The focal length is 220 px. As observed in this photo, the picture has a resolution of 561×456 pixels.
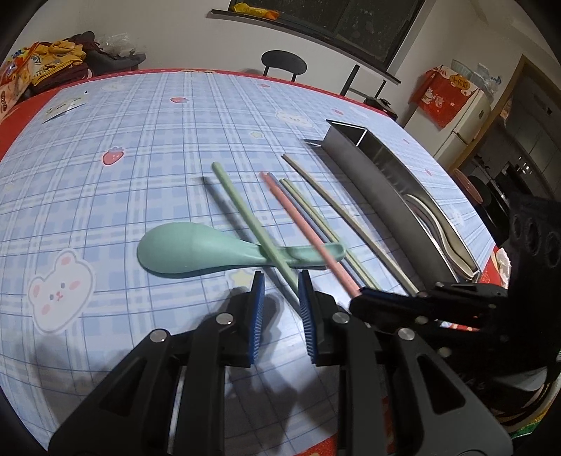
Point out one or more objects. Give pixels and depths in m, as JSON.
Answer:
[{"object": "green chopstick", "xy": [245, 218], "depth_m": 0.157}, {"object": "teal spoon", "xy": [189, 251], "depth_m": 0.118}]

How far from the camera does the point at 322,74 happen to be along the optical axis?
118.3cm

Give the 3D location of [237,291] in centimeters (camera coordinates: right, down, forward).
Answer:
(-2.8, 4.2, 13.2)

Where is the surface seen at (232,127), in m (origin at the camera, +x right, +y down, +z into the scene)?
(-0.062, -0.124, 0.251)

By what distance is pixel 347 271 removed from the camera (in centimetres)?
16.5

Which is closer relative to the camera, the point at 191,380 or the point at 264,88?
the point at 191,380

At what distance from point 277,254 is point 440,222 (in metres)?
0.235

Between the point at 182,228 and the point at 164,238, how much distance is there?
0.013 meters

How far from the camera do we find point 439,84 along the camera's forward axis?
118.8 cm

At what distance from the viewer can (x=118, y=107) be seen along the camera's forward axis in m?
0.212

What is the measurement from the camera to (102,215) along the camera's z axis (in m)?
0.124

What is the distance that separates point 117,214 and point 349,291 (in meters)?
0.189

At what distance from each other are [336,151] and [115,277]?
27.6 cm

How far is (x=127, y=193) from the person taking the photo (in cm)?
14.4

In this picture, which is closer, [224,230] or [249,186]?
[224,230]

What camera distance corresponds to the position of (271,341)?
0.388ft

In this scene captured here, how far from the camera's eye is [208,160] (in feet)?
0.648
